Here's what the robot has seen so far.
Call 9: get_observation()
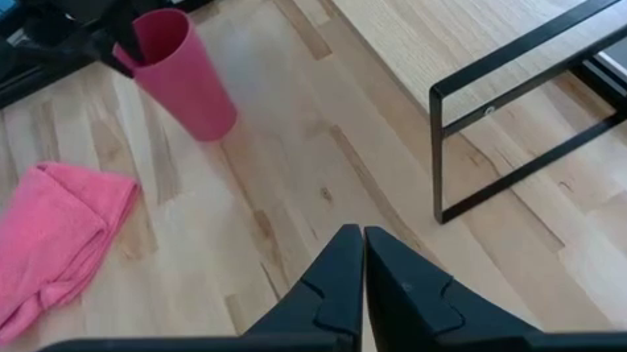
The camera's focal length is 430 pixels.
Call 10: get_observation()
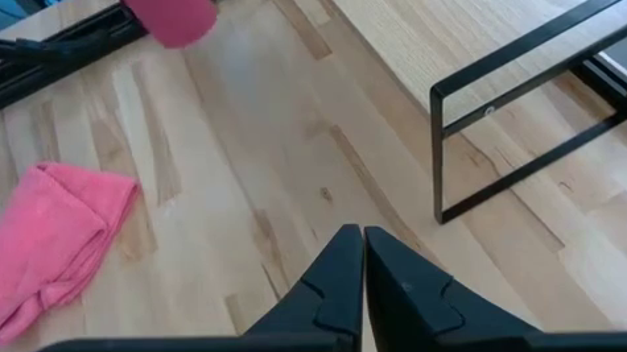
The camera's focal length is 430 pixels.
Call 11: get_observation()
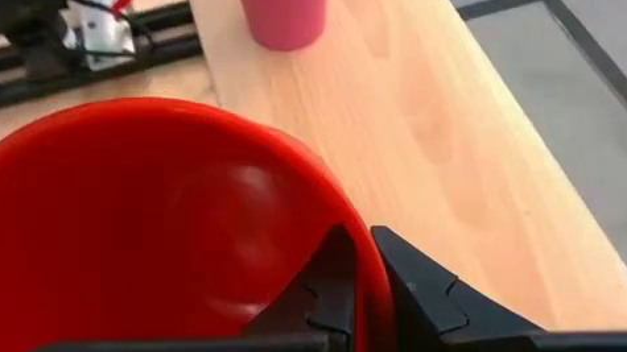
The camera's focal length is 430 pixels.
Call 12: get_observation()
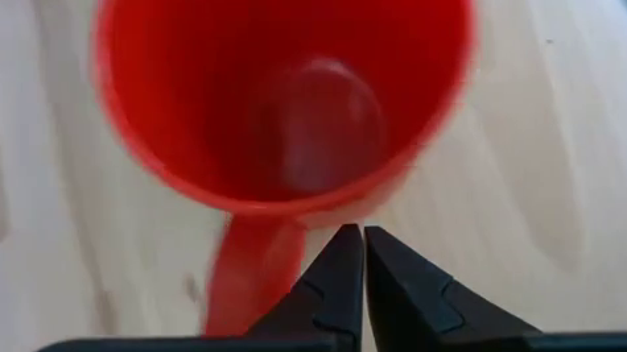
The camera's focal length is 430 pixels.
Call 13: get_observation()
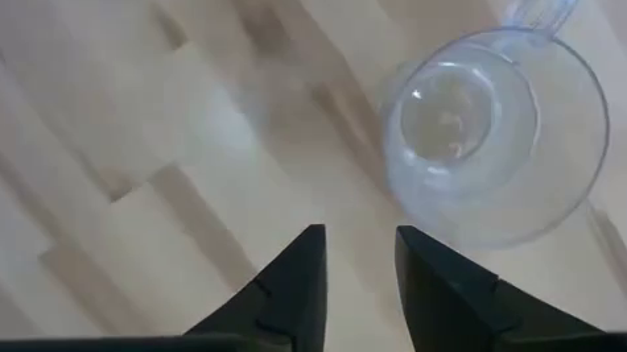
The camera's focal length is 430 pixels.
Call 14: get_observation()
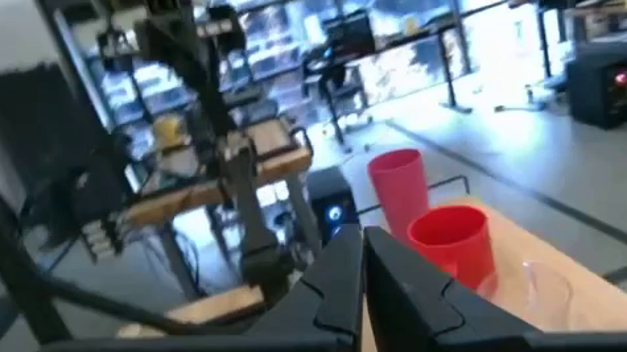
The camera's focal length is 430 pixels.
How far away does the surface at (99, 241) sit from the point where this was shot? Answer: 1831 millimetres
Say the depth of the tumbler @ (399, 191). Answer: 572 millimetres
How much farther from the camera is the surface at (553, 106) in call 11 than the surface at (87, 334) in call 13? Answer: 1141 millimetres
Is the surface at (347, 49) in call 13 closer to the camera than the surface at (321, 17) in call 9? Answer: yes
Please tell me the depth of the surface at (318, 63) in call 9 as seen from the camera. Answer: 512 millimetres
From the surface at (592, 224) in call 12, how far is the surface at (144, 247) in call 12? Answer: 298 millimetres
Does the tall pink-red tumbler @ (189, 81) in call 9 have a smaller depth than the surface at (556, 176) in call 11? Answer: no
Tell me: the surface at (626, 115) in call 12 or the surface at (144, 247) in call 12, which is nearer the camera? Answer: the surface at (626, 115) in call 12
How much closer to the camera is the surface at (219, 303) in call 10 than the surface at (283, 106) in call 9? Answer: 95 millimetres
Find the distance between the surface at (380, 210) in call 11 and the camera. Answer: 260 millimetres
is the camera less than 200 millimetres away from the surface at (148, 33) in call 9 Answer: no
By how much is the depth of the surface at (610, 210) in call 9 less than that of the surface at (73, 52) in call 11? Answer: 114 millimetres
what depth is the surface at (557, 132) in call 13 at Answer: 219 millimetres
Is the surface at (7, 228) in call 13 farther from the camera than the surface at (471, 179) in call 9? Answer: no
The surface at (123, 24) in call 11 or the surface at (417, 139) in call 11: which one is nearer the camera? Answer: the surface at (417, 139) in call 11
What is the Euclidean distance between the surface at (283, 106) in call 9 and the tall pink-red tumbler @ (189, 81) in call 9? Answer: 120 millimetres
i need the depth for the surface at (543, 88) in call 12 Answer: 177 millimetres
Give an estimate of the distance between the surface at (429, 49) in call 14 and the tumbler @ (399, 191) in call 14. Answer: 4406 millimetres
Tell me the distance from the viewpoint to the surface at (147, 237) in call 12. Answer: 338 millimetres
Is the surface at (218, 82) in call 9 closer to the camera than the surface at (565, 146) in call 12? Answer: no
